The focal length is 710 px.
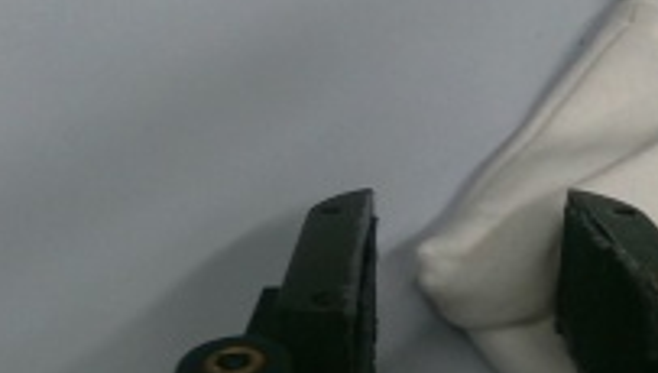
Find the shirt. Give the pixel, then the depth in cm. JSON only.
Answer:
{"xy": [484, 267], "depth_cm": 9.1}

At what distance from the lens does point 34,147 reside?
0.407 ft

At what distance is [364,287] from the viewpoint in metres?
0.09

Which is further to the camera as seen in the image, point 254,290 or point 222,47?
point 222,47

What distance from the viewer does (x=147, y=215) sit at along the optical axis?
0.12 m

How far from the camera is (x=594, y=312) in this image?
79mm

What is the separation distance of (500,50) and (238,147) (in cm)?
5.4

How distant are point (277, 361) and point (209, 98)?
7.1cm

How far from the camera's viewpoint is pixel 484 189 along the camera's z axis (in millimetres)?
99

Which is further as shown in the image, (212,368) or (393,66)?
(393,66)

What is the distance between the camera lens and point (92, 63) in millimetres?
132

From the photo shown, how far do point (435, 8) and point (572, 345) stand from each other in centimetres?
7.7

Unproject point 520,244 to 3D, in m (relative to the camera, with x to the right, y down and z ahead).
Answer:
(0.026, 0.008, 0.092)

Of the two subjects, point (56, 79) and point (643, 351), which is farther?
point (56, 79)

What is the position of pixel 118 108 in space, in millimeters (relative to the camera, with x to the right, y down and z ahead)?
(-36, -13, 128)

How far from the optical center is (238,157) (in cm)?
12.4

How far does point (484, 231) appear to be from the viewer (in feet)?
0.30

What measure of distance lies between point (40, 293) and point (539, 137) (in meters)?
0.08
